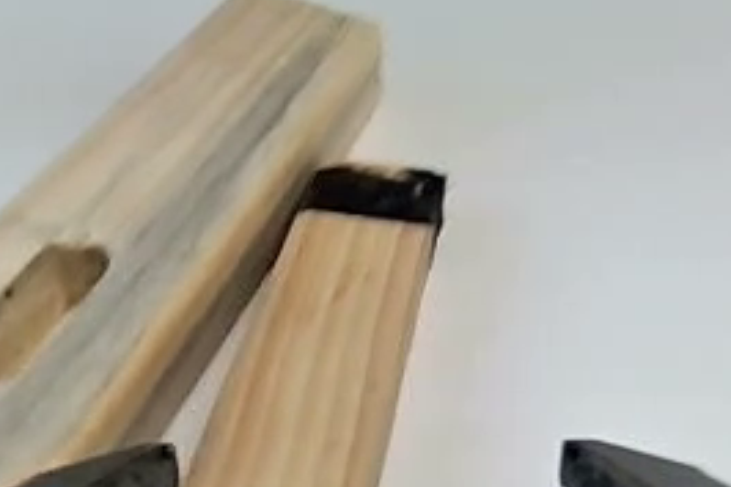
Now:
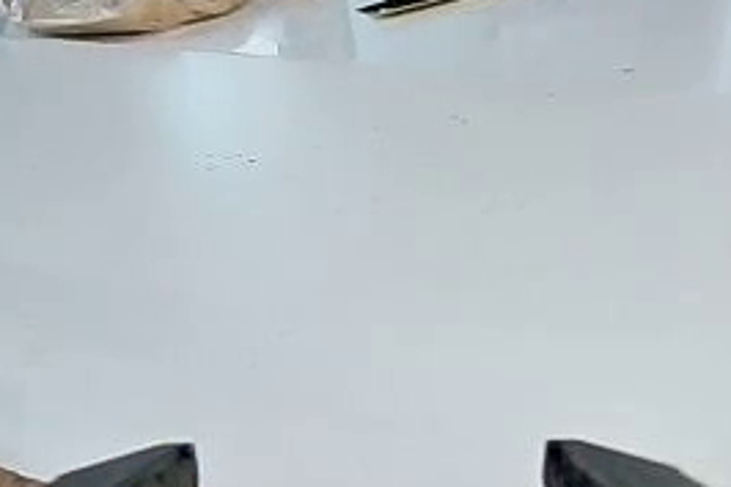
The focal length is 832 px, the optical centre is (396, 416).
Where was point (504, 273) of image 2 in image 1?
out of view
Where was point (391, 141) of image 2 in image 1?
out of view
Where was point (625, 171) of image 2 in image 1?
out of view
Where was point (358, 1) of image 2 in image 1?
out of view
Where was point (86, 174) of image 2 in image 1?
out of view
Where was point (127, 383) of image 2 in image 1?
out of view
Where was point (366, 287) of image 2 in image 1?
out of view
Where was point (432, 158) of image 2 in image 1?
out of view
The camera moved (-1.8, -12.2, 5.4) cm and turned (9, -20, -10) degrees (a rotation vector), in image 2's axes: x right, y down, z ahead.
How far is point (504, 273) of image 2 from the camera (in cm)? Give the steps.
Same point in image 1: out of view, so can't triangulate
Depth by eye ≈ 30.1 cm
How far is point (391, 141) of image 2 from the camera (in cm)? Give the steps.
Same point in image 1: out of view, so can't triangulate
Depth by eye ≈ 40.0 cm
